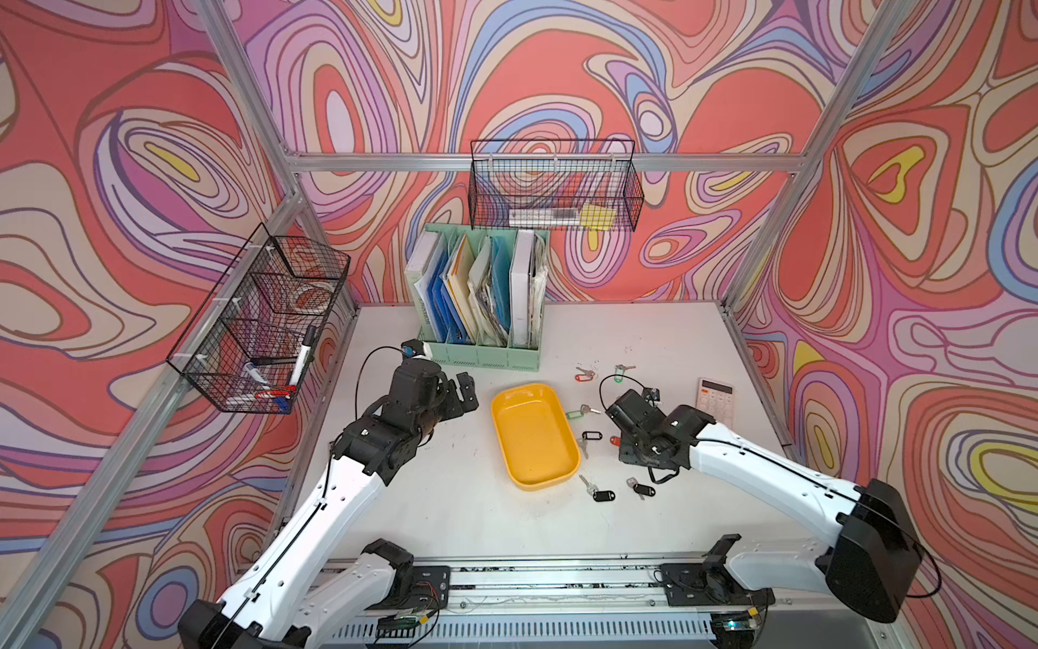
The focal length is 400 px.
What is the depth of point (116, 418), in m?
0.558
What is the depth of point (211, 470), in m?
0.718
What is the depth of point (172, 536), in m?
0.632
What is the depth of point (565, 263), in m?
1.164
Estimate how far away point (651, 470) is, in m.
0.706
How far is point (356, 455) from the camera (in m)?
0.488
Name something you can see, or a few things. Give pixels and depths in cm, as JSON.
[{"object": "documents and folders", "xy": [471, 290], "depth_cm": 94.7}]
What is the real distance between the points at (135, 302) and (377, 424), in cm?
40.9
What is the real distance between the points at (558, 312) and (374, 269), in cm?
56.4
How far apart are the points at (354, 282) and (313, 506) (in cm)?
88.2
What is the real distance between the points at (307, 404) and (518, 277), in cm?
64.1
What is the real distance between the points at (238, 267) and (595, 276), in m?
0.884
